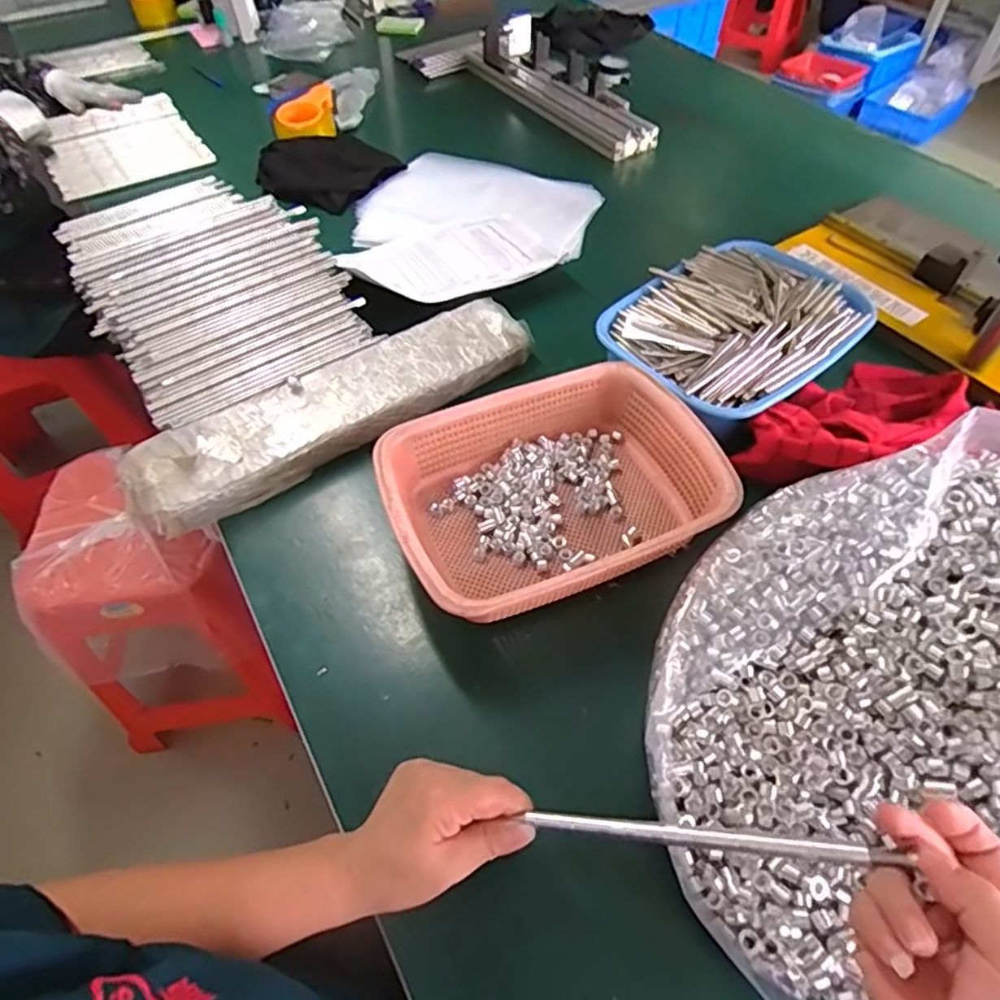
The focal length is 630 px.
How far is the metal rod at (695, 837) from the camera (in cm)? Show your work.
Edge pixels: (523, 819), (914, 860)
Actual size ≈ 22.8 cm
Apparent size = √((914 - 523)² + (860 - 819)²) = 393 px
Distance from the camera = focal length × actual size / apparent size = 630 × 22.8 / 393 = 36.5 cm
